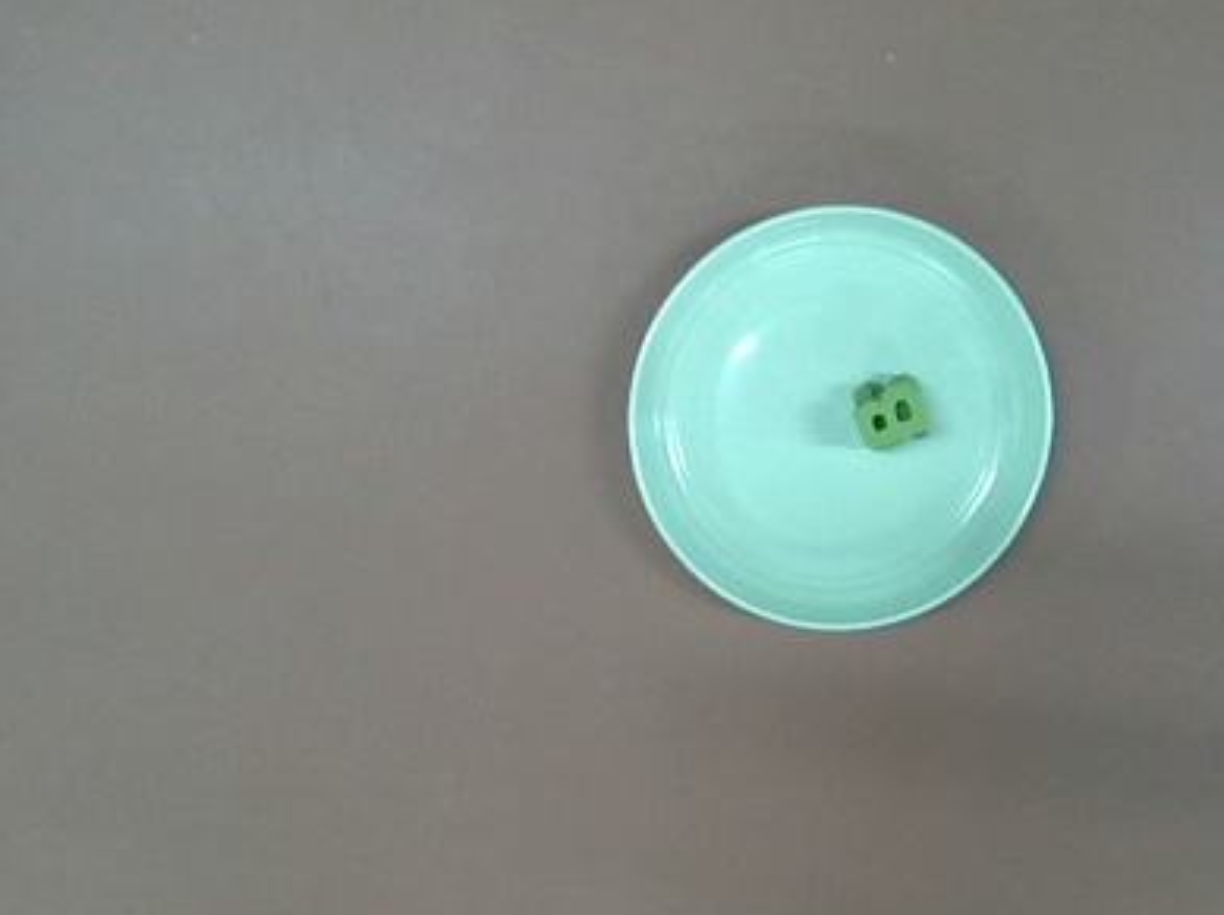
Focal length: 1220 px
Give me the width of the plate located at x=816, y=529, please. Something like 20.0 cm.
